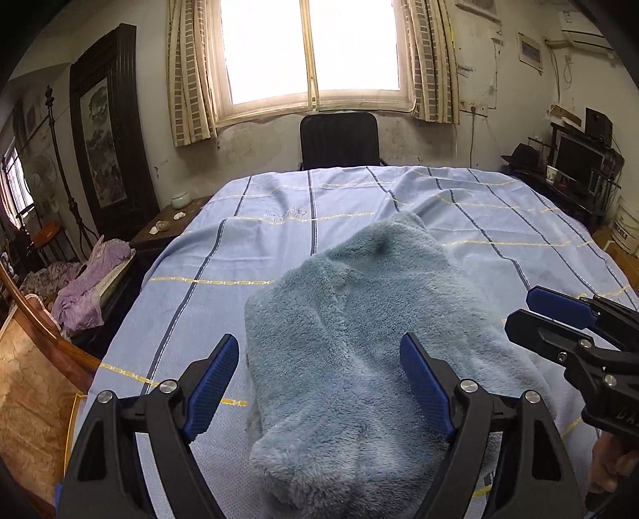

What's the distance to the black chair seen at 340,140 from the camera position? approx. 117.5 cm
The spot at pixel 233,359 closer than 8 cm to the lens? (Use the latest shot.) no
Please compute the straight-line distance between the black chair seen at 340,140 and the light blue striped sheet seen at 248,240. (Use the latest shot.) approx. 105.1 cm
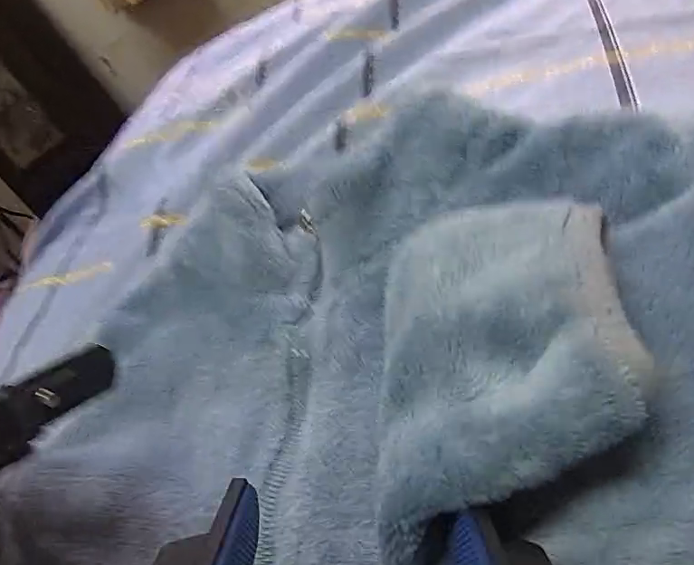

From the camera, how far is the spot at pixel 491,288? approx. 14.1 cm
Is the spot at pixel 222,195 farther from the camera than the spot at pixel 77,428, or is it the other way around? the spot at pixel 222,195
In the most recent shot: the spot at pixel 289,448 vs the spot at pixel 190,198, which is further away the spot at pixel 190,198
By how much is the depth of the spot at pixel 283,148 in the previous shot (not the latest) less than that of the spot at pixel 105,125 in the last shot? 39.2 cm
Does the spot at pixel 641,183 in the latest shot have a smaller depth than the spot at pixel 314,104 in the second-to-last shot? yes
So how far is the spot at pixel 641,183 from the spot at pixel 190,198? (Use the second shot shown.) approx. 29.7 cm
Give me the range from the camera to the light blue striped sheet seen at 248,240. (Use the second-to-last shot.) approx. 37.8 cm
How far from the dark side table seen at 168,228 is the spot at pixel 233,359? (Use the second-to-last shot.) approx. 125.7 cm
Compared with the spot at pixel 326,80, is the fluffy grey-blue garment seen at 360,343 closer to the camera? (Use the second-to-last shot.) yes
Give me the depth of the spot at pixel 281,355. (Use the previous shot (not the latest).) approx. 13.1 cm
